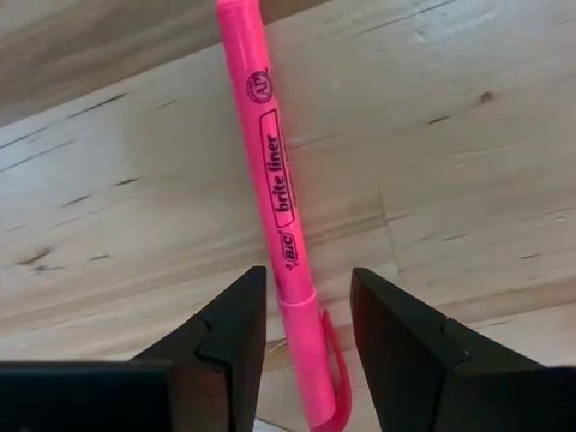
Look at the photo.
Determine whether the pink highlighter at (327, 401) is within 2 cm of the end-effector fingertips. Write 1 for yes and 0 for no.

0

